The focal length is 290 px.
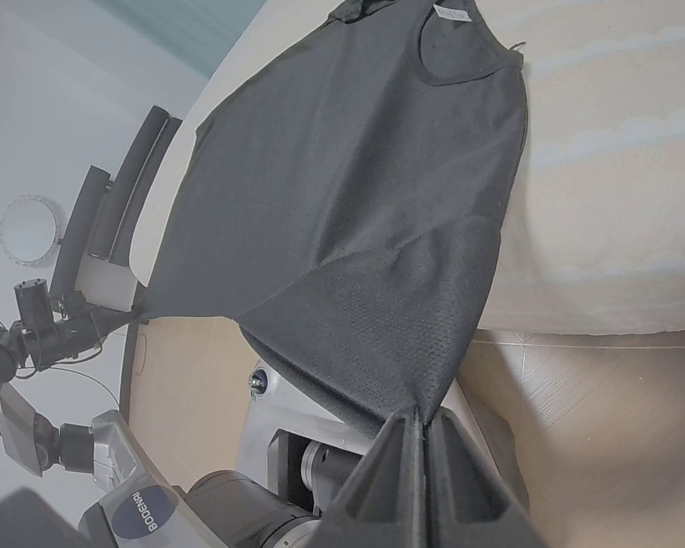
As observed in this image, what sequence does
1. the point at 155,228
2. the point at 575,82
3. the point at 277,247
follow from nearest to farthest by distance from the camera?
the point at 575,82, the point at 277,247, the point at 155,228

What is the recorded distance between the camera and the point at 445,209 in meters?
0.142

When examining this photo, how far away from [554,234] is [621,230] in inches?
1.38

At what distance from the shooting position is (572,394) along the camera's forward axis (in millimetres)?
366

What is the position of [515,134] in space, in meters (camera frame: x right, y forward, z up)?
(0.095, 0.132, 0.080)

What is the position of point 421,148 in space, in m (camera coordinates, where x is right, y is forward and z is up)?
(0.049, 0.172, 0.082)

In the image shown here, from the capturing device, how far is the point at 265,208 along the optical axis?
0.295 meters

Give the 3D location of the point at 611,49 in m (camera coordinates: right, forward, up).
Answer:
(0.159, 0.098, 0.145)

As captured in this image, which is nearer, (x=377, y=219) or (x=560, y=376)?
(x=377, y=219)

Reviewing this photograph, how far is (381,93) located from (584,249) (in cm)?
19.1

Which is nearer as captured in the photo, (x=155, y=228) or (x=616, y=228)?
(x=616, y=228)

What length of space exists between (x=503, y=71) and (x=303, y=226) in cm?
18.8

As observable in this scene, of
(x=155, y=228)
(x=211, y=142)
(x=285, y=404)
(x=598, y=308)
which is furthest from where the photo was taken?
(x=155, y=228)

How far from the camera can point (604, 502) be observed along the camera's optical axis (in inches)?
10.77

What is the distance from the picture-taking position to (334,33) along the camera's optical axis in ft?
1.087

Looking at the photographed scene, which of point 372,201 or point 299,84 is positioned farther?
point 299,84

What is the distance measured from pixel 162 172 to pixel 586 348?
117.1cm

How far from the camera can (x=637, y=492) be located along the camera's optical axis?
0.243 metres

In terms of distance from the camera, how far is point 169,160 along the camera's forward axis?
82.9cm

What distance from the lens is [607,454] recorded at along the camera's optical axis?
0.296 metres

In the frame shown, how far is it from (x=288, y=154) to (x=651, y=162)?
307 mm

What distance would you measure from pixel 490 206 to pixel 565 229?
4.2cm

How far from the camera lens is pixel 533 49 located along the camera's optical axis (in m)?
0.138
